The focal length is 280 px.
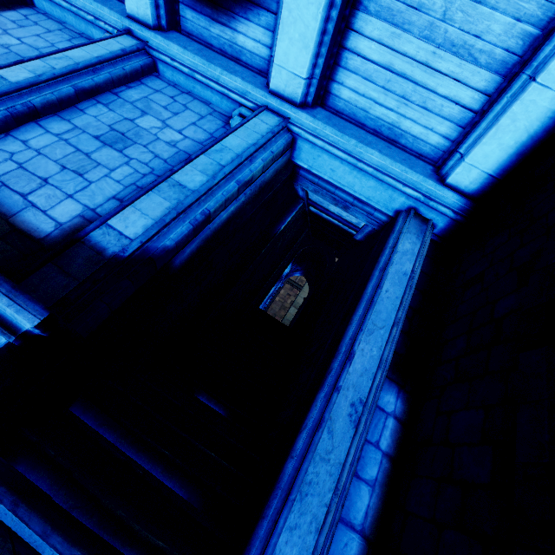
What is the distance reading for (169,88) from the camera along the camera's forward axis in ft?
17.1

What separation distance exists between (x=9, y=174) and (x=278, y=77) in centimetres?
408

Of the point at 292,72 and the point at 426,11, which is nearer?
the point at 426,11

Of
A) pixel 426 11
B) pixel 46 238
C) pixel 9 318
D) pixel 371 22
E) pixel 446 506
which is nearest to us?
pixel 9 318

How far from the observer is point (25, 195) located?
11.2ft

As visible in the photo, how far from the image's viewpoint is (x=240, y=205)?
14.2 feet

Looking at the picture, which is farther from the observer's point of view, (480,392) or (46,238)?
(46,238)

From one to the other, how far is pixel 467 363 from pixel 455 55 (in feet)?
13.1

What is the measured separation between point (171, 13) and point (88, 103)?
2.36m

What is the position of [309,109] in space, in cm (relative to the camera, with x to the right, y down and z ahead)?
(55, -289, 478)

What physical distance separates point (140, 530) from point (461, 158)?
19.0ft

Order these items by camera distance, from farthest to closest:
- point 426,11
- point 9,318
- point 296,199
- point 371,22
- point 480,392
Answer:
point 296,199, point 371,22, point 426,11, point 480,392, point 9,318

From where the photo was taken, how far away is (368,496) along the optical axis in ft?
9.25

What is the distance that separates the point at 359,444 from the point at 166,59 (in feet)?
21.9

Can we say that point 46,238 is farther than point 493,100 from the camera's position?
No

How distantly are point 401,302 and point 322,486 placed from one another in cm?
230

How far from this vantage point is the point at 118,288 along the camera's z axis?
2844 mm

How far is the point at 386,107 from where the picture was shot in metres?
4.54

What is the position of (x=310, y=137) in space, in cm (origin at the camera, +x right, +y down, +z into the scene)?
(55, -237, 470)

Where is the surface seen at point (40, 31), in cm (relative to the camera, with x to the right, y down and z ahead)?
(-452, -469, 529)

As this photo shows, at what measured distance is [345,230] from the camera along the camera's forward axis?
8883 mm

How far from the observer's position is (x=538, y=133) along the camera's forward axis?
3463mm

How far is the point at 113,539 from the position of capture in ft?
7.42
